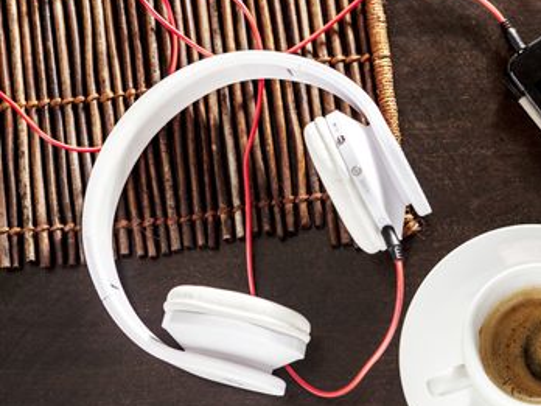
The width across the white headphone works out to 19.2cm.
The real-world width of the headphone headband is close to 18.2cm.
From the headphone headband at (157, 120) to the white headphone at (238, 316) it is 12.6cm.
